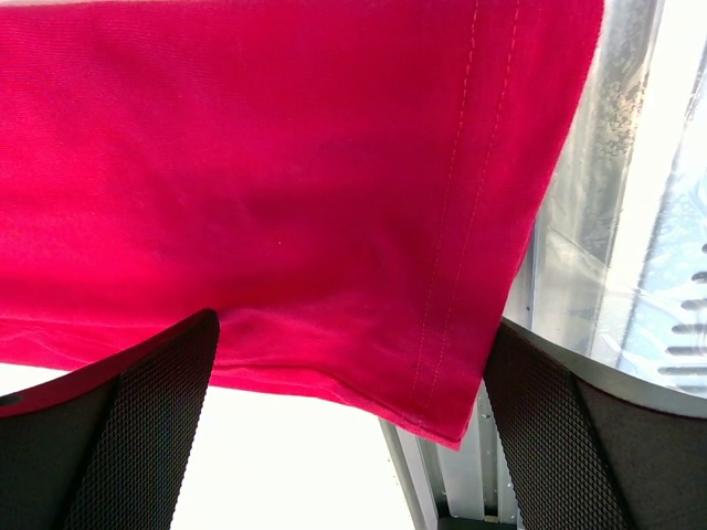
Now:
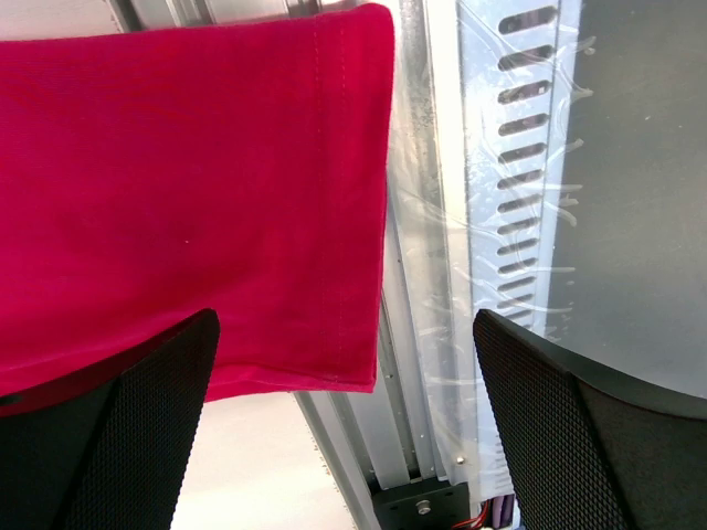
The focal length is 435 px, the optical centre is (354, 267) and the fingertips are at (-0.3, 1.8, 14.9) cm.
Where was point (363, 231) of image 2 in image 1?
[493, 260]
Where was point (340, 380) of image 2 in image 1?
[424, 426]
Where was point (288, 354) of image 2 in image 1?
[370, 379]
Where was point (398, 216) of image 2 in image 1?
[539, 261]
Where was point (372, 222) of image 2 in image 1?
[508, 252]
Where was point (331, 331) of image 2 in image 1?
[425, 368]
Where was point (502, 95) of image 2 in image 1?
out of view
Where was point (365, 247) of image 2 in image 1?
[489, 278]
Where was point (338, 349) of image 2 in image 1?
[429, 390]
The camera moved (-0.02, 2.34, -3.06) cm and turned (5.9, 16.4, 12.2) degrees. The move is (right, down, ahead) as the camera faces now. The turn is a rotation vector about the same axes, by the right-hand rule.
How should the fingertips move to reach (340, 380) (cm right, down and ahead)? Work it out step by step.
In image 1: (424, 426)
Lens distortion: small
Without the rotation = (424, 426) rotated by (-5.9, -16.4, -12.2) degrees = (338, 470)
Parallax in y = 470 - 380 = 90 px
Pixels from centre = 470 - 267 = 203 px
Depth = (focal length × move down - pixels from centre × move ahead) / parallax = (435 × 2.34 - 203 × (-3.06)) / 90 = (1017.9 - (-621.18)) / 90 = 1639.08 / 90 = 18.2 cm
Right of the camera = (x - centre x) × depth / focal length = (340 - 354) × 18.2 / 435 = -0.6 cm
Down from the camera = (y - centre y) × depth / focal length = (380 - 267) × 18.2 / 435 = 4.7 cm
From the fingertips = (right, down, depth) - fingertips = (-0.6, 4.7, 18.2) - (-0.3, 1.8, 14.9) = (-0.3, 2.9, 3.3) cm
Would the fingertips close on that exact spot? no
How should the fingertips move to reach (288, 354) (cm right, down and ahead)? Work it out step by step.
In image 1: (370, 379)
Lens distortion: small
Without the rotation = (370, 379) rotated by (-5.9, -16.4, -12.2) degrees = (273, 439)
Parallax in y = 439 - 354 = 85 px
Pixels from centre = 439 - 267 = 172 px
Depth = (focal length × move down - pixels from centre × move ahead) / parallax = (435 × 2.34 - 172 × (-3.06)) / 85 = (1017.9 - (-526.32)) / 85 = 1544.22 / 85 = 18.2 cm
Right of the camera = (x - centre x) × depth / focal length = (288 - 354) × 18.2 / 435 = -2.8 cm
Down from the camera = (y - centre y) × depth / focal length = (354 - 267) × 18.2 / 435 = 3.6 cm
From the fingertips = (right, down, depth) - fingertips = (-2.8, 3.6, 18.2) - (-0.3, 1.8, 14.9) = (-2.5, 1.8, 3.3) cm
Would the fingertips close on that exact spot? no
